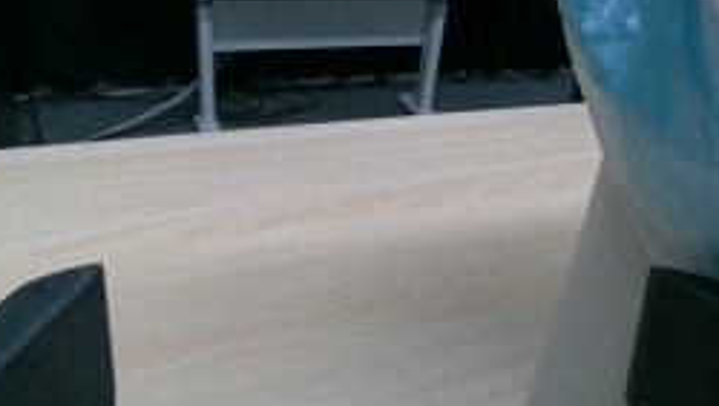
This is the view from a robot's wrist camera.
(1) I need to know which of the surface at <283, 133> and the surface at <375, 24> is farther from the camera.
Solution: The surface at <375, 24>
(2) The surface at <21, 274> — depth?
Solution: 0.25 m
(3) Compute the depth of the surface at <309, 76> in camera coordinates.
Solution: 2.12 m
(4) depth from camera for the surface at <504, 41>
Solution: 2.31 m
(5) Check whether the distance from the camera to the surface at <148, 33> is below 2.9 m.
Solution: Yes
